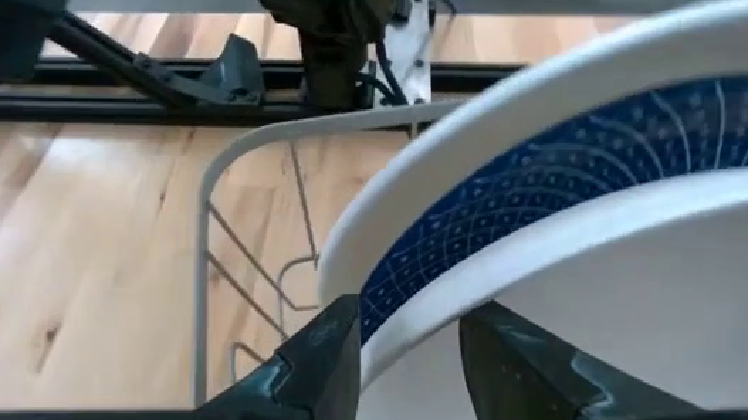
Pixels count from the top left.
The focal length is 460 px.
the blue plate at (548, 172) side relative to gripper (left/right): Right
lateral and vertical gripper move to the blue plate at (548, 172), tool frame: Right by 40 mm / up by 29 mm
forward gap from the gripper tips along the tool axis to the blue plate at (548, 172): 29 mm
